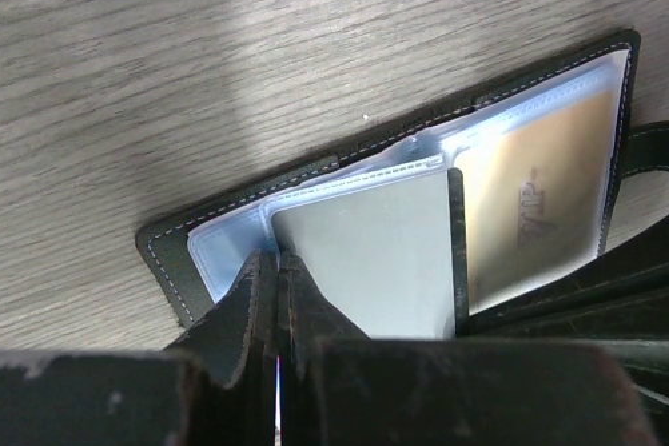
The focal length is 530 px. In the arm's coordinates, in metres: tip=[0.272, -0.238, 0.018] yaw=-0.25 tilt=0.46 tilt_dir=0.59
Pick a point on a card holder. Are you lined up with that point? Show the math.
Card holder: pixel (460, 124)
Where the gripper would land: (267, 247)
Error right in the image ~ 0.055 m
Error up in the image ~ 0.035 m
Image right, in the arm's axes = (cos(yaw), sin(yaw)) = (cos(-0.25), sin(-0.25)) = (0.969, -0.247)
Image up, in the arm's axes = (-sin(yaw), cos(yaw)) = (0.247, 0.969)
Move = error right * image right + error up * image up = 0.055 * (0.969, -0.247) + 0.035 * (0.247, 0.969) = (0.062, 0.020) m
Target = tip + move = (0.272, -0.238) + (0.062, 0.020) = (0.334, -0.218) m
Distance to move = sqrt(0.062**2 + 0.020**2) = 0.065 m
Lined up (within 0.02 m)? 0.065 >= 0.02, so no
